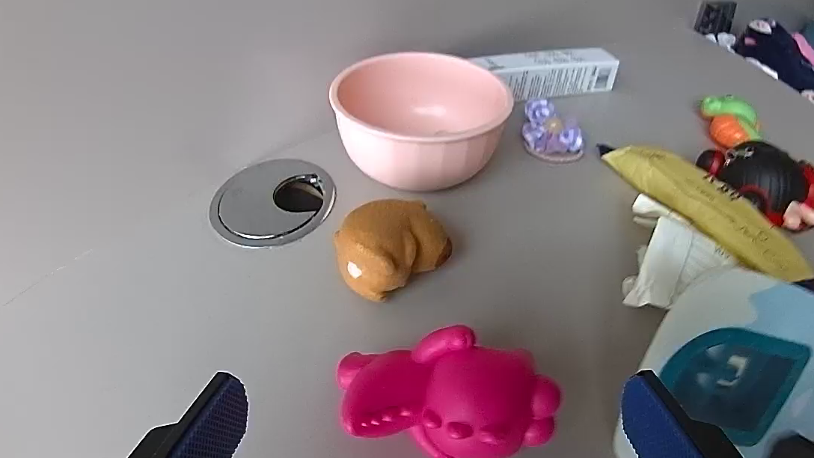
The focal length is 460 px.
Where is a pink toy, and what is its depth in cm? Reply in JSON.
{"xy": [448, 397], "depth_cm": 12.1}
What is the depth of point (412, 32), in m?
0.266
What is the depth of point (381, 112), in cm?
24.9
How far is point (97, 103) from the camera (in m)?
0.164
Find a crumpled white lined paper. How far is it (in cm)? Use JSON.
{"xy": [672, 262], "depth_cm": 18.4}
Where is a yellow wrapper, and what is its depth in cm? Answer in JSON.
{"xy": [710, 209], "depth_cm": 20.2}
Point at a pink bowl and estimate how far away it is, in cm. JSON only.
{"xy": [419, 120], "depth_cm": 26.0}
